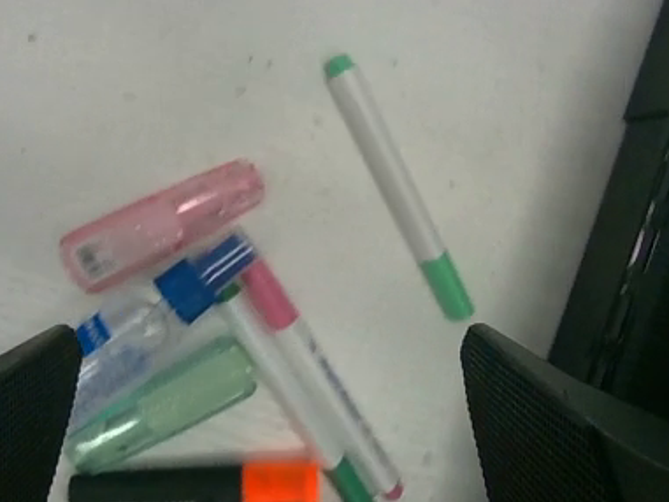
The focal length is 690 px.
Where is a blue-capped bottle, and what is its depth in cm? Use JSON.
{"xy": [134, 334], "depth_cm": 26.0}
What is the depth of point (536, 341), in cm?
30.6
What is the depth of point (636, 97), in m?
0.29
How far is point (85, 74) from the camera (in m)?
0.27
